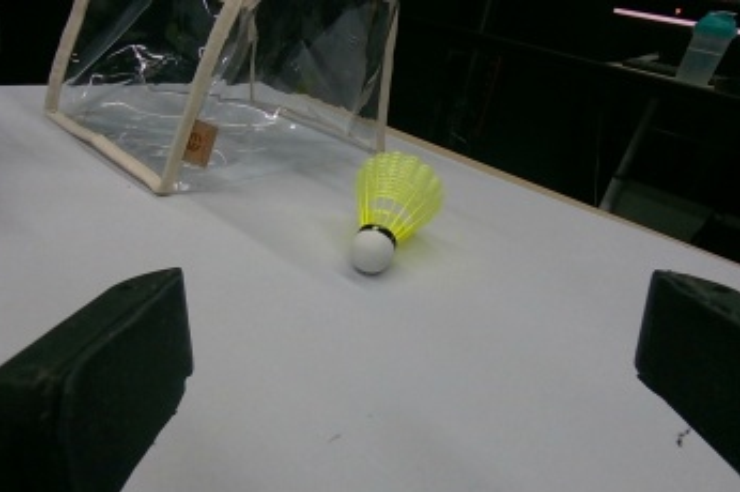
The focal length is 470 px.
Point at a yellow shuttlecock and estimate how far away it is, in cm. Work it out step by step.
Pixel: (398, 182)
Endpoints: (357, 210), (434, 217)
Size in pixels = sqrt((434 - 357)^2 + (217 - 210)^2) = 77 px
Physical size ≈ 5.5 cm
Distance from the camera = focal length * physical size / size in pixels = 470 * 5.5 / 77 = 33.6 cm
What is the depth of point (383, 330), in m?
0.247
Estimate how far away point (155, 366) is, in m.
0.074
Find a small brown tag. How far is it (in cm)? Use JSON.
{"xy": [202, 135], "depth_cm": 33.5}
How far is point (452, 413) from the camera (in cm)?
20.4
